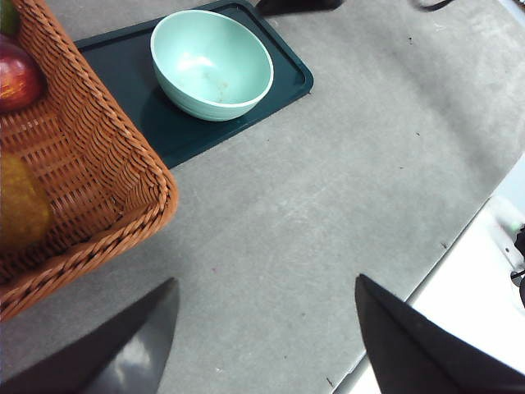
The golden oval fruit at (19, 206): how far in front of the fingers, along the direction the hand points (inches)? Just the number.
5.0
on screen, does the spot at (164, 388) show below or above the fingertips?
Below
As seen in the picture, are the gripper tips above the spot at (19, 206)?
Nope
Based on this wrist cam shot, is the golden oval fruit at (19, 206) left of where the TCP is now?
Yep
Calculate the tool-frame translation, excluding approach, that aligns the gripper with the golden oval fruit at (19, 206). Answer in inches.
6.6 left, then 0.9 down
